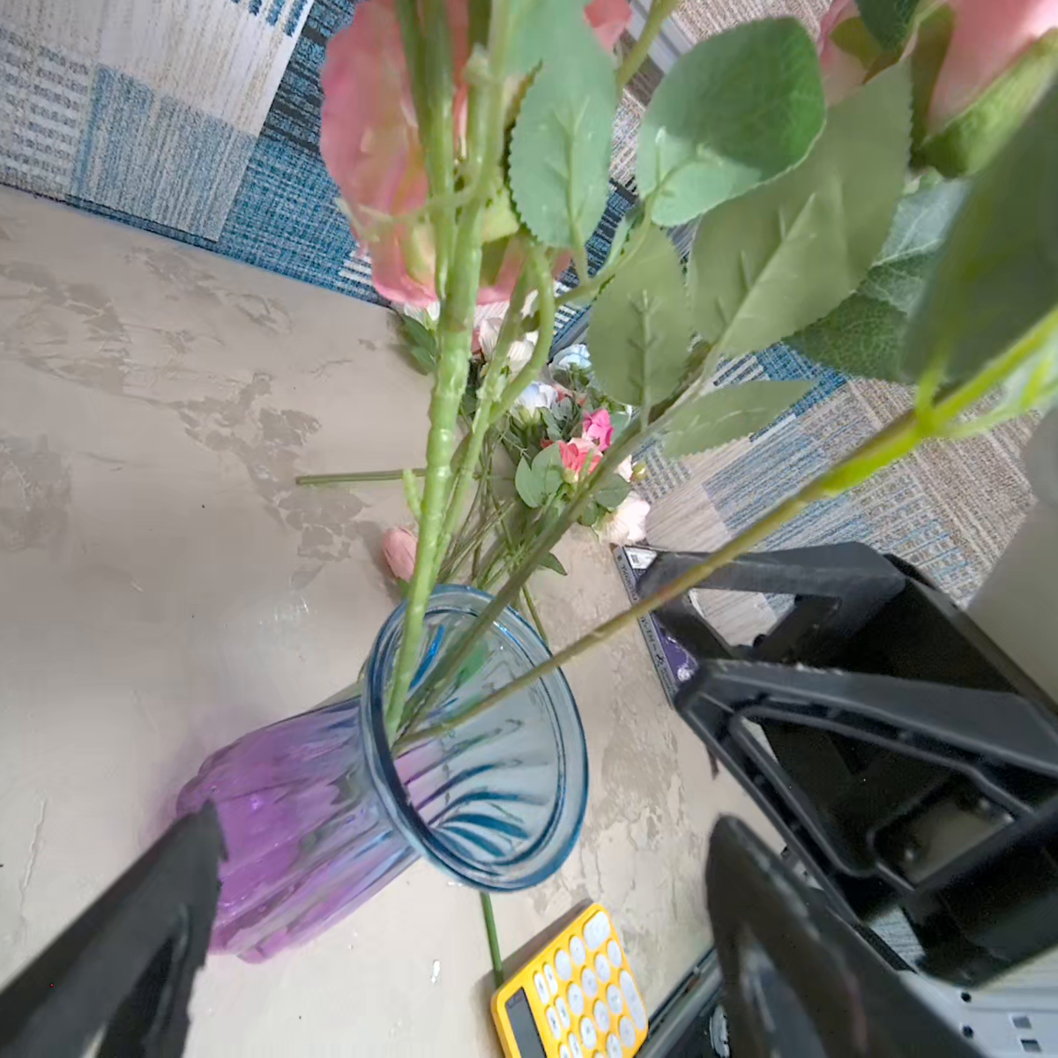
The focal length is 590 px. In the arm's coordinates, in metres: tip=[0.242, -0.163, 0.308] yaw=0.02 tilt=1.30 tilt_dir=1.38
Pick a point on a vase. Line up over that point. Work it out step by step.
Vase: at (336, 806)
Going straight down, the gripper lands at: (68, 1029)
Gap right in the picture ≈ 0.041 m
Gap up in the picture ≈ 0.053 m
Picture right, in the arm's axes = (cos(yaw), sin(yaw)) = (cos(0.02), sin(0.02)) = (1.000, 0.020)
Picture up, in the arm's axes = (-sin(yaw), cos(yaw)) = (-0.020, 1.000)
Move = gap right × picture right + gap up × picture up = 0.041 × (1.000, 0.020) + 0.053 × (-0.020, 1.000) = (0.040, 0.054) m
Goal = tip + move = (0.242, -0.163) + (0.040, 0.054) = (0.282, -0.109) m
Distance to move = √(0.040² + 0.054²) = 0.067 m
Already lined up (within 0.02 m)? 0.067 ≥ 0.02, so no
